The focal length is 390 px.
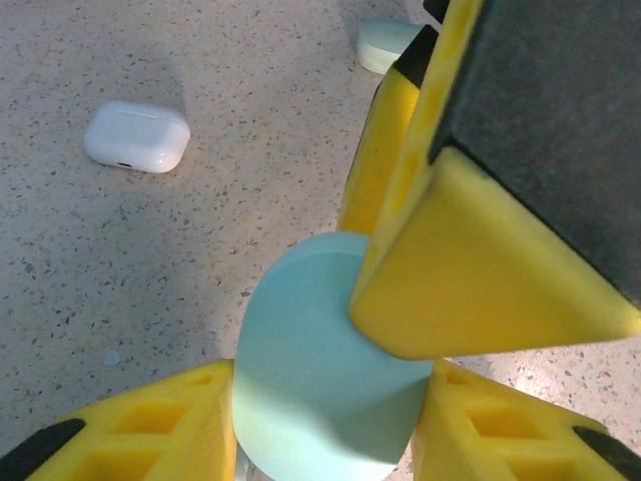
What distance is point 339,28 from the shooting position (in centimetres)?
32.3

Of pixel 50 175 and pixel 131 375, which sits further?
pixel 50 175

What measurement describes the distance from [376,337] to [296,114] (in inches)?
9.15

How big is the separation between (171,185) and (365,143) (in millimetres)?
163

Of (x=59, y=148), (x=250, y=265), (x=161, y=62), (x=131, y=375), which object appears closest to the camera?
(x=131, y=375)

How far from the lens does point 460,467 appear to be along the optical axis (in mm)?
56

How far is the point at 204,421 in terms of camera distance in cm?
6.4

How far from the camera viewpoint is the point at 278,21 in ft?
1.05

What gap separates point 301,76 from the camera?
0.964ft

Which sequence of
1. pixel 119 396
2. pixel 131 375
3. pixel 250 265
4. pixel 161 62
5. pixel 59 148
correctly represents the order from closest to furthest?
pixel 119 396 < pixel 131 375 < pixel 250 265 < pixel 59 148 < pixel 161 62

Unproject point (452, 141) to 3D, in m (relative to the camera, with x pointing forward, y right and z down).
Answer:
(0.040, 0.014, -0.010)

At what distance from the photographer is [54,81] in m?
0.27

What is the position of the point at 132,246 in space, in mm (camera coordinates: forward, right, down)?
(221, -107, 3)

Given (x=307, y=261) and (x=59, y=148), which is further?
(x=59, y=148)

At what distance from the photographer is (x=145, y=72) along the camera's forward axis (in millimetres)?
281

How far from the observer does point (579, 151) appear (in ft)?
0.13

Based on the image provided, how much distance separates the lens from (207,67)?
11.38 inches

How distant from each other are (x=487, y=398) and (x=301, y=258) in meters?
0.04

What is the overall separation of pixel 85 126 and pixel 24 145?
0.04 metres

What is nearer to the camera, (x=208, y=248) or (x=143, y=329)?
(x=143, y=329)

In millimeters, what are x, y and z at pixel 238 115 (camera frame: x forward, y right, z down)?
(271, -57, -86)

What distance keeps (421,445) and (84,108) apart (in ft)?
0.95

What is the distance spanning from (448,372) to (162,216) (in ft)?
0.65
